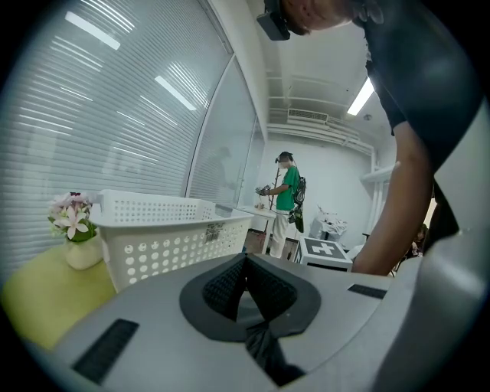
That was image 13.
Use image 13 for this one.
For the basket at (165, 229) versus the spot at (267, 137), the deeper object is the spot at (267, 137).
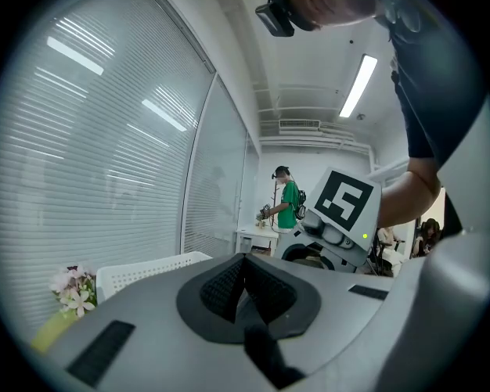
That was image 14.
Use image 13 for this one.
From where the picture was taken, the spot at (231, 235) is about 268 mm away.
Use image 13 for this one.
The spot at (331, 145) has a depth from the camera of 2625 mm.
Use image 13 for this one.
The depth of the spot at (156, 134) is 474 mm.
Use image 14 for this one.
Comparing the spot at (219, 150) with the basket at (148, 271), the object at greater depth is the spot at (219, 150).
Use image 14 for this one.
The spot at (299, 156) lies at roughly 2910 mm from the camera.
